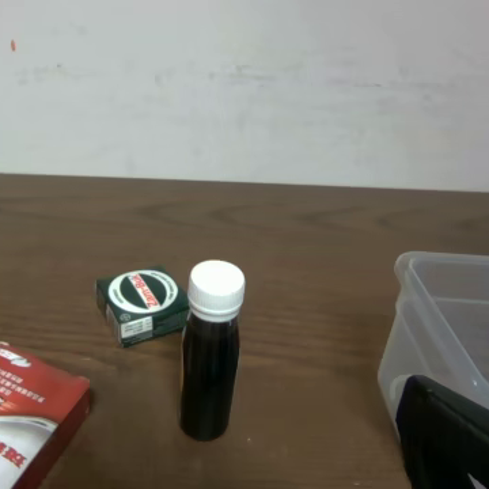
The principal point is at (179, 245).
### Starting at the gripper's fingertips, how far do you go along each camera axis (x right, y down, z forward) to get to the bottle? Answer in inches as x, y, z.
0.8, -0.6, 5.3

